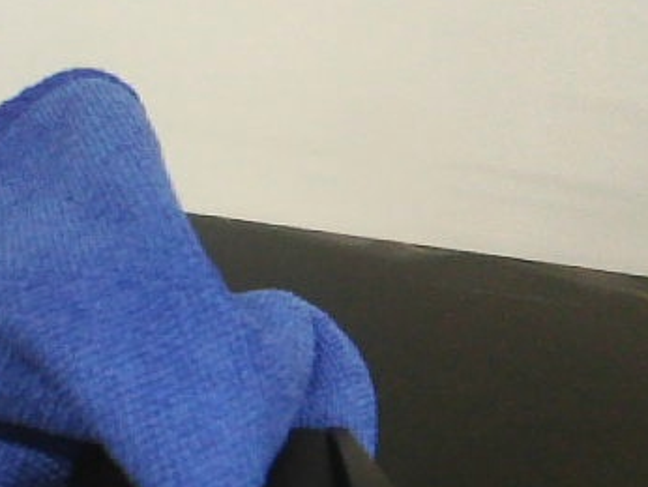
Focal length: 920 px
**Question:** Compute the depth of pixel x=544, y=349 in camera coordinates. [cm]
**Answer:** Pixel x=544, y=349 sits about 72.0 cm away.

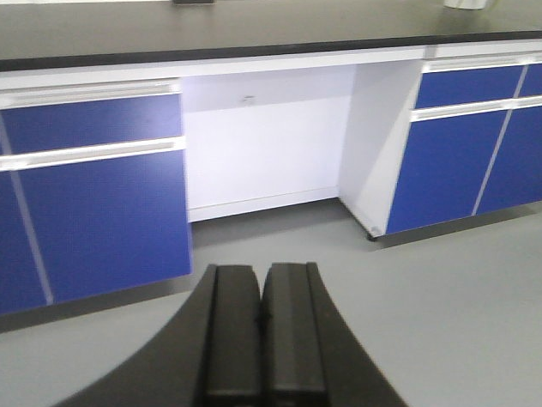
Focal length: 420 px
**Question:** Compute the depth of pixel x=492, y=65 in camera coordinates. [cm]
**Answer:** Pixel x=492, y=65 sits about 126.5 cm away.

